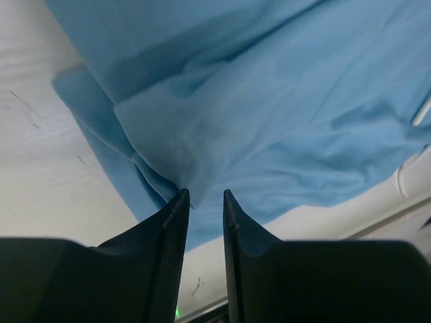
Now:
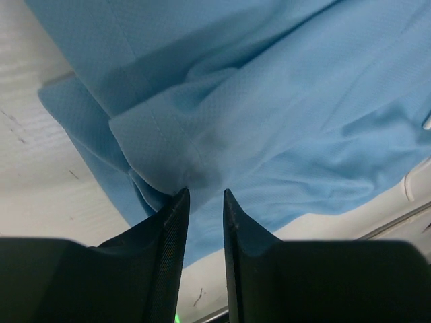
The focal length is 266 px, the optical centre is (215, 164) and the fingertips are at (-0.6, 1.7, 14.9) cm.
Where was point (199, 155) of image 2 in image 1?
[195, 142]
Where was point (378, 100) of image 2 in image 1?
[365, 95]
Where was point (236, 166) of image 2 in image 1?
[230, 155]
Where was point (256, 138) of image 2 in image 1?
[248, 128]
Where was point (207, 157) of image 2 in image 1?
[203, 144]
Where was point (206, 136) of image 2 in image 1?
[201, 124]
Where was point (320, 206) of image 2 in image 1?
[312, 198]
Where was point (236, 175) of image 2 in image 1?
[230, 165]
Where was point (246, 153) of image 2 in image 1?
[238, 142]
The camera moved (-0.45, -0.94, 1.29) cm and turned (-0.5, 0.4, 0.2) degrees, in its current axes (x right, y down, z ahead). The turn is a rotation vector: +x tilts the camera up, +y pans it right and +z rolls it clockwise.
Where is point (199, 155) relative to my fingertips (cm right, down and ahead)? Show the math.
Match in image 1: (195, 142)
Lens distortion: small
Corrected for the turn = (195, 142) rotated by (0.5, -0.4, -0.2) degrees = (193, 140)
Shift in y = 140 - 155 = -15 px
Pixels from centre = 140 - 164 = -24 px
Depth = (focal length * move down - pixels from centre * move ahead) / shift = (266 * (-0.94) - (-24) * 1.29) / (-15) = (-250.04 - (-30.96)) / (-15) = -219.08 / (-15) = 14.6 cm
Right of the camera = (x - centre x) * depth / focal length = (199 - 215) * 14.6 / 266 = -0.9 cm
Down from the camera = (y - centre y) * depth / focal length = (155 - 164) * 14.6 / 266 = -0.5 cm
From the fingertips = (right, down, depth) - fingertips = (-0.9, -0.5, 14.6) - (-0.6, 1.7, 14.9) = (-0.3, -2.2, -0.3) cm
Would the fingertips close on that exact spot? maybe
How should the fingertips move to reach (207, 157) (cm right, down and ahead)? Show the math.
Match in image 1: (203, 144)
Lens distortion: small
Corrected for the turn = (203, 144) rotated by (0.5, -0.4, -0.2) degrees = (201, 142)
Shift in y = 142 - 157 = -15 px
Pixels from centre = 142 - 164 = -22 px
Depth = (focal length * move down - pixels from centre * move ahead) / shift = (266 * (-0.94) - (-22) * 1.29) / (-15) = (-250.04 - (-28.38)) / (-15) = -221.66 / (-15) = 14.8 cm
Right of the camera = (x - centre x) * depth / focal length = (207 - 215) * 14.8 / 266 = -0.4 cm
Down from the camera = (y - centre y) * depth / focal length = (157 - 164) * 14.8 / 266 = -0.4 cm
From the fingertips = (right, down, depth) - fingertips = (-0.4, -0.4, 14.8) - (-0.6, 1.7, 14.9) = (0.2, -2.1, -0.1) cm
Would the fingertips close on that exact spot? maybe
